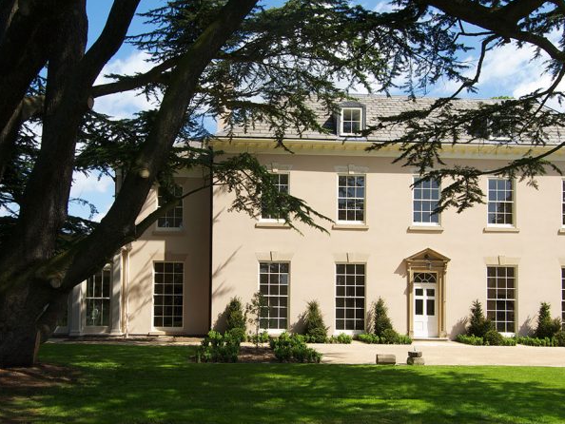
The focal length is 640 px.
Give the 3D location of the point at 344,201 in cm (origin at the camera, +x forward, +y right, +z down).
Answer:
(2330, 225, -39)

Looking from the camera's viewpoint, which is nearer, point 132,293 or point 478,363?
point 478,363

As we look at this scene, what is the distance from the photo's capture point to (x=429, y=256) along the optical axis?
905 inches

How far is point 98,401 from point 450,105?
743 centimetres

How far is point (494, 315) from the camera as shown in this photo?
23287 mm

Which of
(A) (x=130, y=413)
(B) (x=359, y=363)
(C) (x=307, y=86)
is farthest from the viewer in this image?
(B) (x=359, y=363)

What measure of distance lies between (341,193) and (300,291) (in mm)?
3850

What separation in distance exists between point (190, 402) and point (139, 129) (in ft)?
17.9

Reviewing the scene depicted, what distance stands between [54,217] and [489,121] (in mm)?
7154

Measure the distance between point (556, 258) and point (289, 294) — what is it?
9.87m

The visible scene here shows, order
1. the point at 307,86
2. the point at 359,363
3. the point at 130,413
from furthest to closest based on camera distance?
the point at 359,363, the point at 307,86, the point at 130,413

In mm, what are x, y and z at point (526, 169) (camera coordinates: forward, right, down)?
(11745, 4410, -761)

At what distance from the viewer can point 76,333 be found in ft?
74.7

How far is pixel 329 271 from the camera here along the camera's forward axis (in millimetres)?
22845

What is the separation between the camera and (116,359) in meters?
14.5

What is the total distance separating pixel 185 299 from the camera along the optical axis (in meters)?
23.5

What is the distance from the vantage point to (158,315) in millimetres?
23609

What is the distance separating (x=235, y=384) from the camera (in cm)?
1066

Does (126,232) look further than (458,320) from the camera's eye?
No

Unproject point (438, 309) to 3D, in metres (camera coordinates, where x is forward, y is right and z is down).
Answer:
(23.07, 5.59, 3.51)

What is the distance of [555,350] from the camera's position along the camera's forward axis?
816 inches

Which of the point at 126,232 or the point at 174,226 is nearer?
the point at 126,232

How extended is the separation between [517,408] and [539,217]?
52.7 ft
